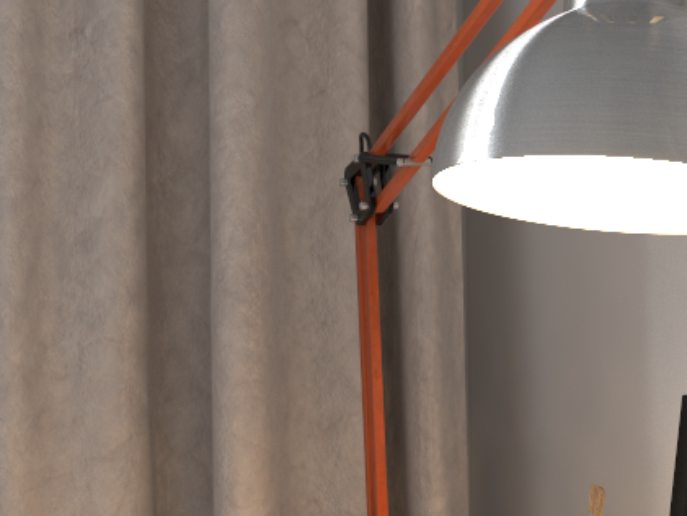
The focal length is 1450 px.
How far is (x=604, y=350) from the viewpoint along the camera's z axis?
1.15 meters

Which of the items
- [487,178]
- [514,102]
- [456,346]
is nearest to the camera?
[514,102]

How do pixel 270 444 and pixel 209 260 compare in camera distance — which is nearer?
pixel 270 444

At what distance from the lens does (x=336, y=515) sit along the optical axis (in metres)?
1.24

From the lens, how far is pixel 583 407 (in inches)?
46.7

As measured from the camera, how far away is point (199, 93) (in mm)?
1263

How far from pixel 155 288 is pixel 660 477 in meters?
0.45

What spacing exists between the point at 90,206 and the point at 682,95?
698 millimetres

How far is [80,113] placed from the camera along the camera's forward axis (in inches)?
46.8

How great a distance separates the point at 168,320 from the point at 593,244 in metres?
0.37

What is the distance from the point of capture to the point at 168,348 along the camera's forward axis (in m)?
1.27

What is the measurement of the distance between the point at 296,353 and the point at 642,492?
0.31 m

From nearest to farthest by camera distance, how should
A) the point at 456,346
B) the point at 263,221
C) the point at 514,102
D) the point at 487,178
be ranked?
the point at 514,102 → the point at 487,178 → the point at 263,221 → the point at 456,346

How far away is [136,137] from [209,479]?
0.31m

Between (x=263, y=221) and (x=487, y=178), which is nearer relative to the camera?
(x=487, y=178)

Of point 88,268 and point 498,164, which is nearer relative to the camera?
point 498,164

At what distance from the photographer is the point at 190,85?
49.7 inches

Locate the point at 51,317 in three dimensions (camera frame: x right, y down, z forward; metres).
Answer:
(-0.24, 0.05, 1.19)

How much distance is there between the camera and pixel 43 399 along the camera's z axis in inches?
46.4

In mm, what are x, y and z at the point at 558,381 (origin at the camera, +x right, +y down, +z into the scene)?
(178, 102, 1228)

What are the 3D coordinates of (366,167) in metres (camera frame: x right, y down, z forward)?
(0.02, -0.07, 1.07)

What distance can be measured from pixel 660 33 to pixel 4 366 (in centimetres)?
71

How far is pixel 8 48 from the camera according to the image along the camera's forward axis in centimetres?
114
